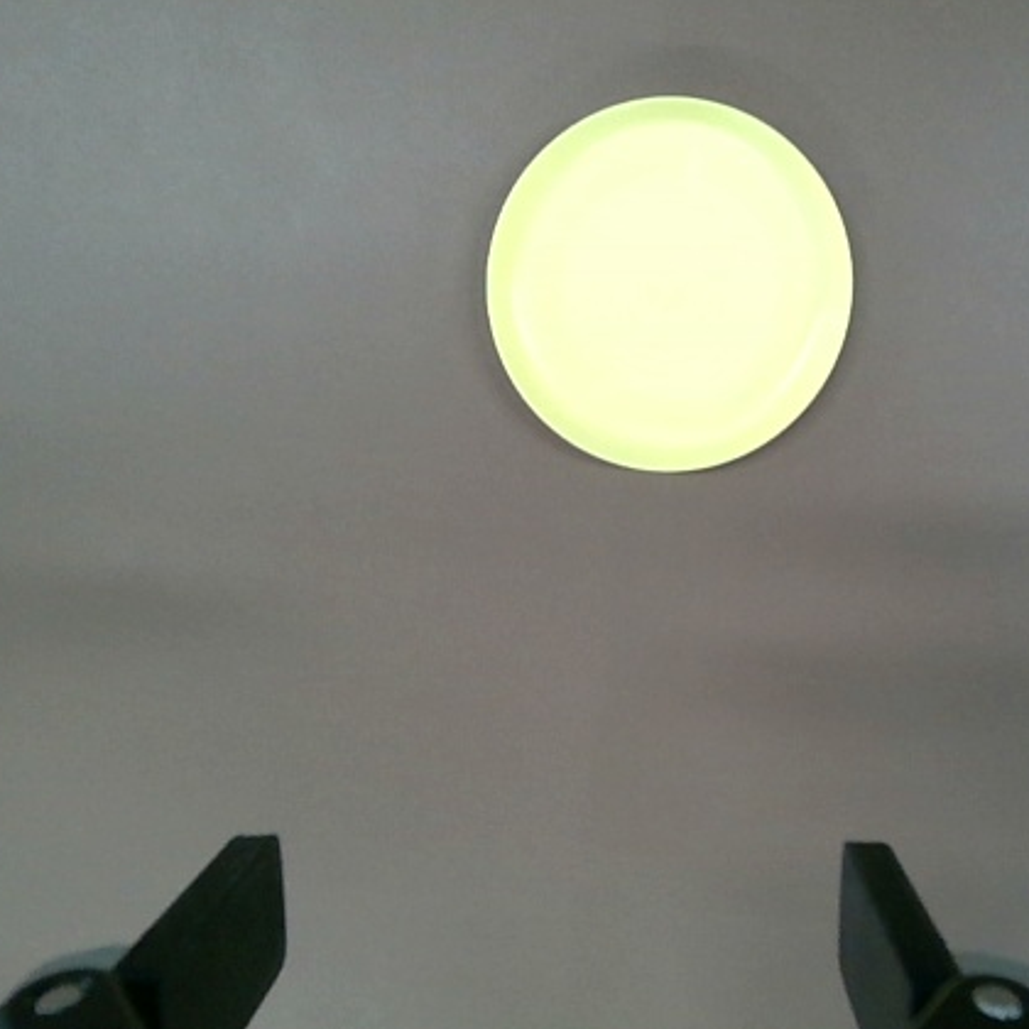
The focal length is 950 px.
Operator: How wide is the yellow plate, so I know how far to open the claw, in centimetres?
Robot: 19 cm
